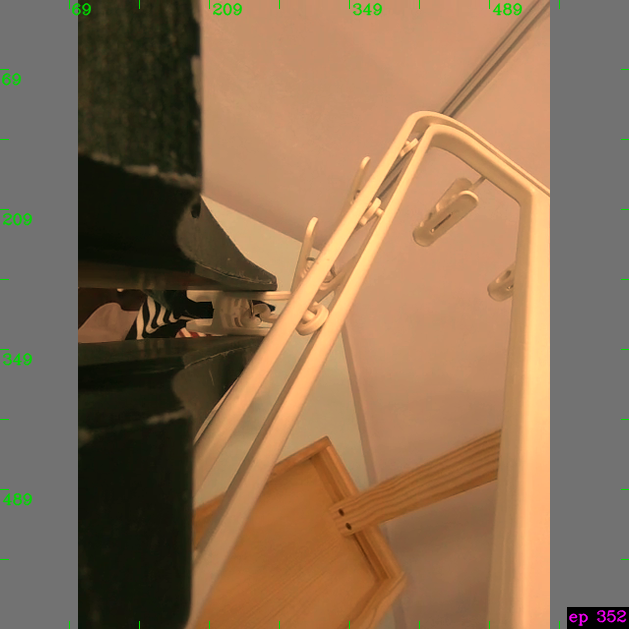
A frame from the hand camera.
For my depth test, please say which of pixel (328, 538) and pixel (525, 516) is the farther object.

pixel (328, 538)

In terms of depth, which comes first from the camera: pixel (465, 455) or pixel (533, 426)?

pixel (533, 426)

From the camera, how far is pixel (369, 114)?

861 millimeters

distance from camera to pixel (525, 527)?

108 millimeters

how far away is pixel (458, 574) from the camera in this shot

534 millimeters

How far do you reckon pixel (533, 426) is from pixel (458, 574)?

535 millimeters

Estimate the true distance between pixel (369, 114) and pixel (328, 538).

848 millimeters

